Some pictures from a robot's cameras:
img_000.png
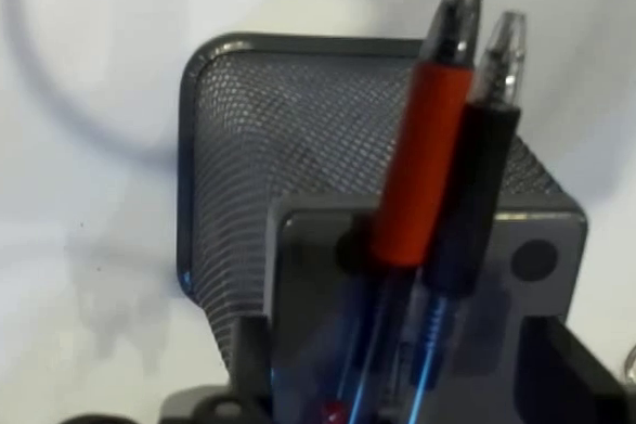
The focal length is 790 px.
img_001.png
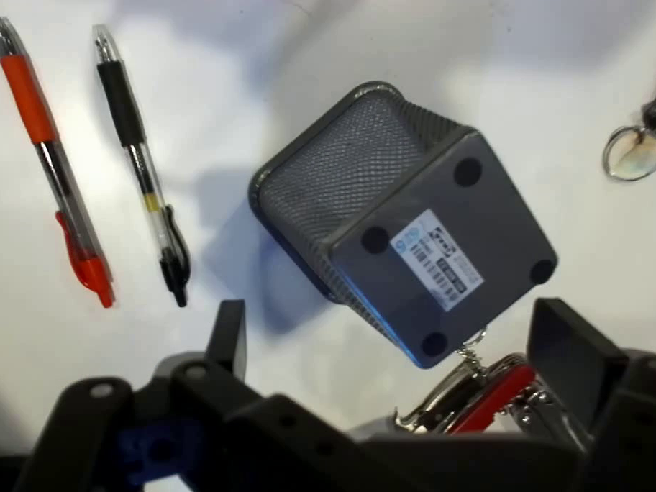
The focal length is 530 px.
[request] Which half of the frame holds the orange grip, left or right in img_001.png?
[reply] left
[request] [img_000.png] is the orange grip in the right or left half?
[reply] right
